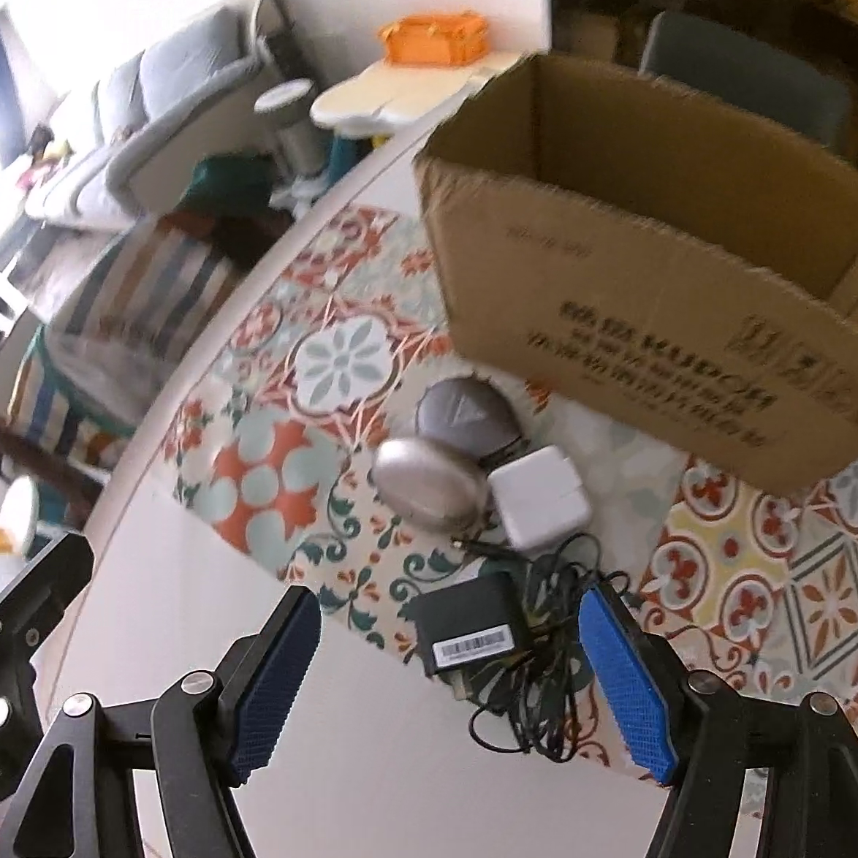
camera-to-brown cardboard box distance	14cm
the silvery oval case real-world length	6cm
